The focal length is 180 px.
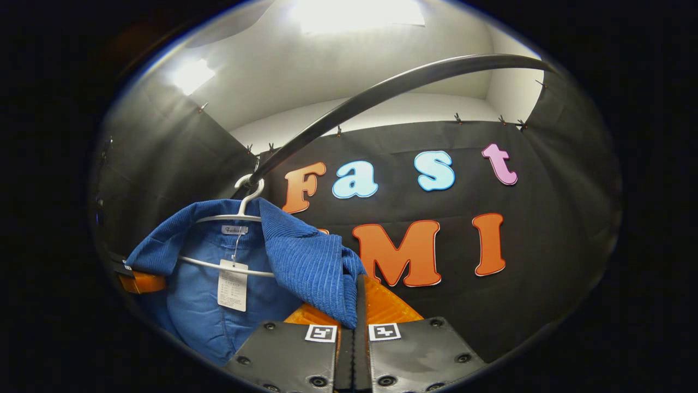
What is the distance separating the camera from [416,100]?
1.51 m

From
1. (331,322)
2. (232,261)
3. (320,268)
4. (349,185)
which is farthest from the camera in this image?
(349,185)

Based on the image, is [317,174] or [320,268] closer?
[320,268]

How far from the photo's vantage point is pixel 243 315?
0.463 feet

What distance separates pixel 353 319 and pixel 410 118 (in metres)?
1.70

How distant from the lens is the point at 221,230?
0.20 metres

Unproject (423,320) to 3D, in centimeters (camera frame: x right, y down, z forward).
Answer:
(3.6, 6.8, 6.1)

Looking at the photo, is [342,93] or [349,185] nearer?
[349,185]

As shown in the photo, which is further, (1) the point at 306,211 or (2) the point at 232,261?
(1) the point at 306,211

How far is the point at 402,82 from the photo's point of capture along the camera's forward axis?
104mm

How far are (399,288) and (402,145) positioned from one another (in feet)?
2.59

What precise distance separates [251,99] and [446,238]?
2.51 m

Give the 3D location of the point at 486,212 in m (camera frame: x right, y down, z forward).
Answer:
(0.601, 0.062, 0.608)

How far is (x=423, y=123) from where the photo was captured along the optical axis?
90.4cm

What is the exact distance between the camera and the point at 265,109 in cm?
182.0

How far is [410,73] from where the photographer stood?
9.5 centimetres

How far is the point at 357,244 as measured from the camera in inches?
28.60

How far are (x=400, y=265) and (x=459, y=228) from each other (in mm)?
302

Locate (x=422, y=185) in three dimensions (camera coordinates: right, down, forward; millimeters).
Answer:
(324, -75, 751)

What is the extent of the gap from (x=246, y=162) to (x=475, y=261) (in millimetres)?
1365

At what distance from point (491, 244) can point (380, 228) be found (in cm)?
51.3

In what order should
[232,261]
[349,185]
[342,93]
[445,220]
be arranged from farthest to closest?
[342,93] > [349,185] > [445,220] > [232,261]

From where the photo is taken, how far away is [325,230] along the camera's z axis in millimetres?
791
